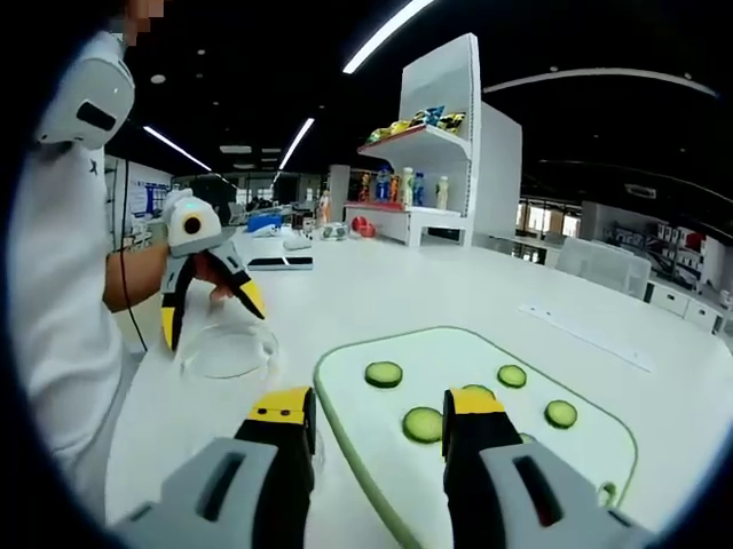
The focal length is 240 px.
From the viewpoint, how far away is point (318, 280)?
1.531 feet

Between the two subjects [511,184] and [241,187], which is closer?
[511,184]

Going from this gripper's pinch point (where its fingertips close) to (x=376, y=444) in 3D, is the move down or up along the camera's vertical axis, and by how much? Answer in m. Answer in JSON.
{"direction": "down", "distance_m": 0.056}

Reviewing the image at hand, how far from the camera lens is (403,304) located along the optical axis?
37.7 centimetres

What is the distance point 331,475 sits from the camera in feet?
0.348

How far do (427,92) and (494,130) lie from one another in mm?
1846

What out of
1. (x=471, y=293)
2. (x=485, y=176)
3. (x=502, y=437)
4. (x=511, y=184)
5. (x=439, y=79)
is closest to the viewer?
(x=502, y=437)

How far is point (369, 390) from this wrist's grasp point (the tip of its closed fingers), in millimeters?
71

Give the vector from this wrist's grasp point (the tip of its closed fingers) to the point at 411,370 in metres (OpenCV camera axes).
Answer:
(0.018, 0.034, 0.086)

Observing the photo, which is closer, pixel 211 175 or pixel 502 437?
pixel 502 437

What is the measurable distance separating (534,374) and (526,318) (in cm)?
16.8

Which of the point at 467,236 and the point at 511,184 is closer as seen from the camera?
the point at 467,236

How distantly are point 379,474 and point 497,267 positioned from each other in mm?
746

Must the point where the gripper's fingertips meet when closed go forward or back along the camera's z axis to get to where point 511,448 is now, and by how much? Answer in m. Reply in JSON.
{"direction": "back", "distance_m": 0.075}

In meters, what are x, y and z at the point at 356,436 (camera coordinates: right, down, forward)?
(-0.016, 0.108, 0.135)

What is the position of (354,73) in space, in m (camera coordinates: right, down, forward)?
(-0.317, -2.441, 2.155)

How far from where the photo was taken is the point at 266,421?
0.067 m

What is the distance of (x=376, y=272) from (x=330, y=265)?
4.73 inches

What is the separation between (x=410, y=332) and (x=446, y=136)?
962 mm

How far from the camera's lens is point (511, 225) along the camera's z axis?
9.718 ft

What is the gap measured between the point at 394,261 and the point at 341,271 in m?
0.193

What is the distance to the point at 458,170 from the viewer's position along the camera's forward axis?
1.079 m

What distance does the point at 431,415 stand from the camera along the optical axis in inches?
5.94

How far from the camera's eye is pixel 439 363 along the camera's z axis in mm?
226

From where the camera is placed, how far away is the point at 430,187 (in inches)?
48.64

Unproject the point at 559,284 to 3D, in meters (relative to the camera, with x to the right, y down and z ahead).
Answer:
(0.534, 0.027, 0.578)

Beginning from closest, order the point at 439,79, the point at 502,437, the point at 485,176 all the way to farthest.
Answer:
1. the point at 502,437
2. the point at 439,79
3. the point at 485,176
